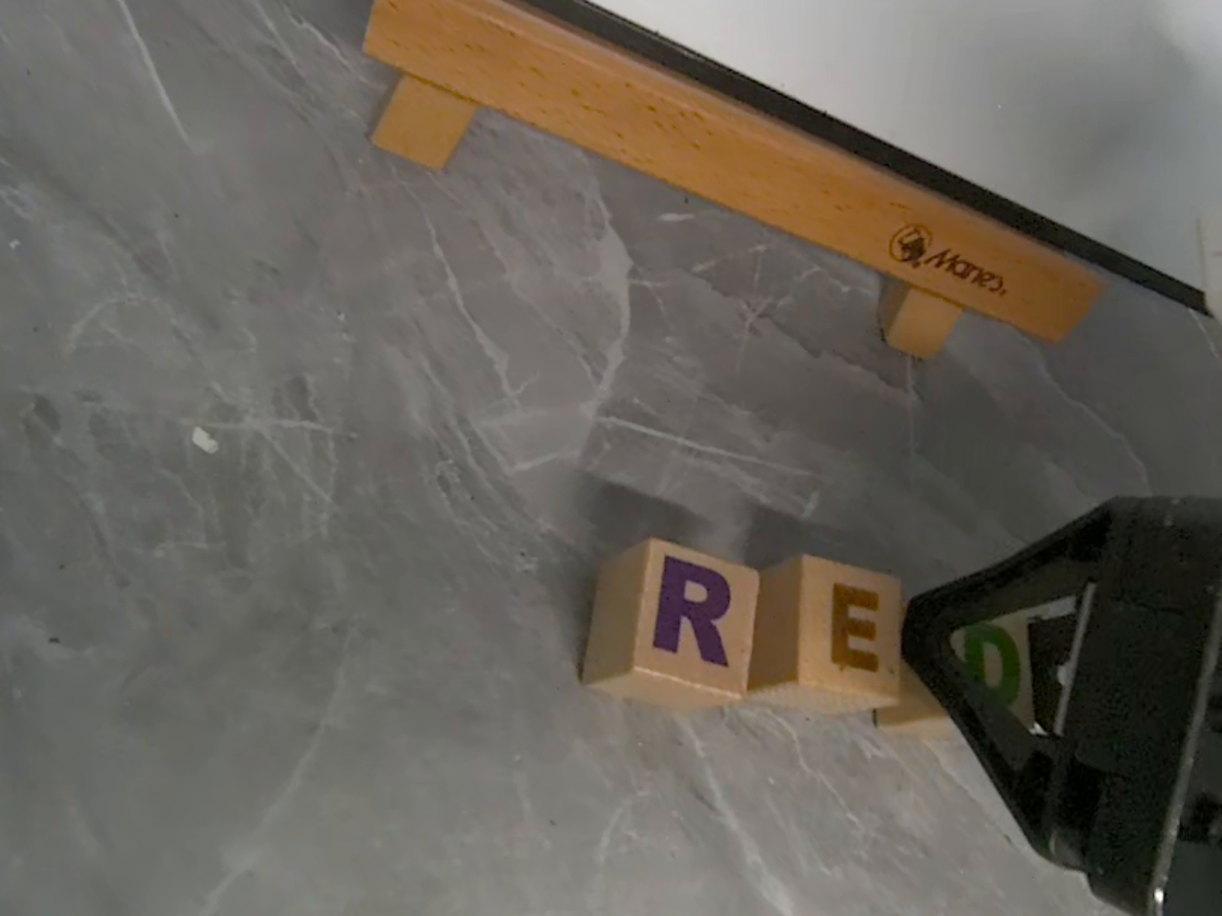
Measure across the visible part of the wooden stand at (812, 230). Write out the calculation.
Physical size ≈ 18.5 cm
Edges: (365, 39), (1060, 337)
Apparent size = √((1060 − 365)² + (337 − 39)²) = 756 px
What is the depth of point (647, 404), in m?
0.269
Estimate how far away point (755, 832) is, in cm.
25.0
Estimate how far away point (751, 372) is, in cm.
28.6
